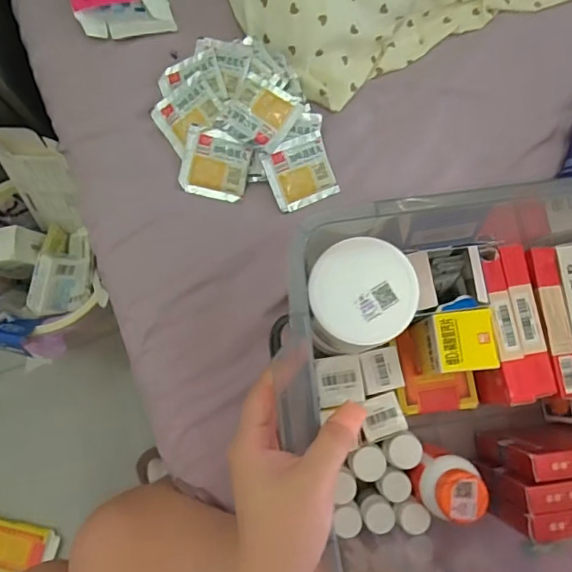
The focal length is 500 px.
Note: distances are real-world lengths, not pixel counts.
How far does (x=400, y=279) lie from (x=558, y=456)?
0.191m

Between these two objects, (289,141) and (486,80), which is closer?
(289,141)

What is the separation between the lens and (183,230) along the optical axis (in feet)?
1.674

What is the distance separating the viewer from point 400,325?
0.344 metres

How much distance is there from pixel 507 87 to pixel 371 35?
16.7 centimetres

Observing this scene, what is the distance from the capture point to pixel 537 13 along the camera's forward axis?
57.6 centimetres

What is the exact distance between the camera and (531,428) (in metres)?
0.470

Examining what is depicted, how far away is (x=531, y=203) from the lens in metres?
0.457

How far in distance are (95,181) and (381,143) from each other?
0.979 ft

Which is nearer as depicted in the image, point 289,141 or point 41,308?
point 289,141

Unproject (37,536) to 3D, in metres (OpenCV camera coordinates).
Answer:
(-0.407, 0.412, 0.824)

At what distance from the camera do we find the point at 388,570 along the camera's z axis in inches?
16.91

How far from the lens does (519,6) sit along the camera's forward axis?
0.571 meters

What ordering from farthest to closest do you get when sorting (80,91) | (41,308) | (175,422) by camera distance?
(41,308) → (80,91) → (175,422)

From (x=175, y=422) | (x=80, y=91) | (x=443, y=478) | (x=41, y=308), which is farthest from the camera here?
(x=41, y=308)

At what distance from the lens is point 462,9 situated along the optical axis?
22.50 inches

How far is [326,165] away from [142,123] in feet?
0.637

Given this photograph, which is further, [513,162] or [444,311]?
[513,162]

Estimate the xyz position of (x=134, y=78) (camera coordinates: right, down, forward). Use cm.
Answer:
(-15.8, -21.6, 53.1)

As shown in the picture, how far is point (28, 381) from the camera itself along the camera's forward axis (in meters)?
0.874

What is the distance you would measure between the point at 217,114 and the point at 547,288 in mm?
353

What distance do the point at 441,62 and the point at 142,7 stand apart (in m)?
0.329

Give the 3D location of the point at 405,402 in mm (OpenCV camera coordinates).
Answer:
(114, 111, 475)
